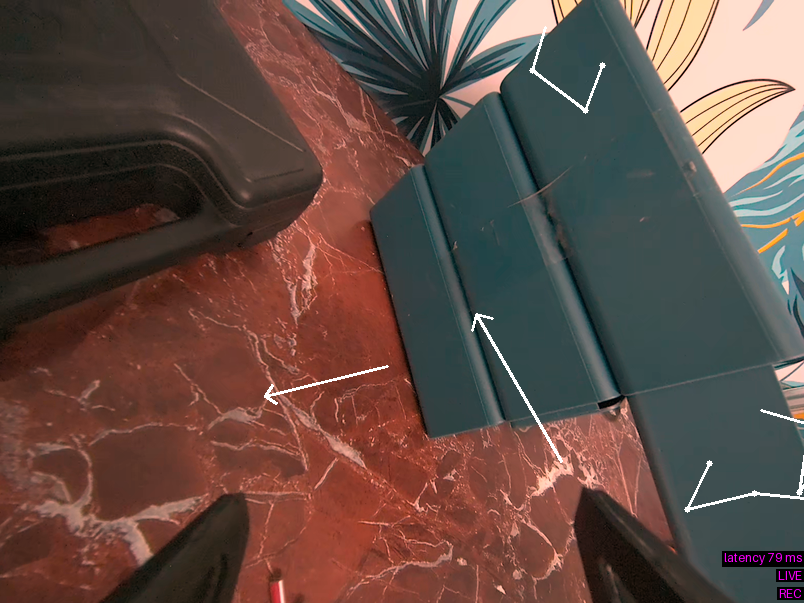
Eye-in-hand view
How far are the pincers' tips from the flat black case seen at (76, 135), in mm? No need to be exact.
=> 180 mm
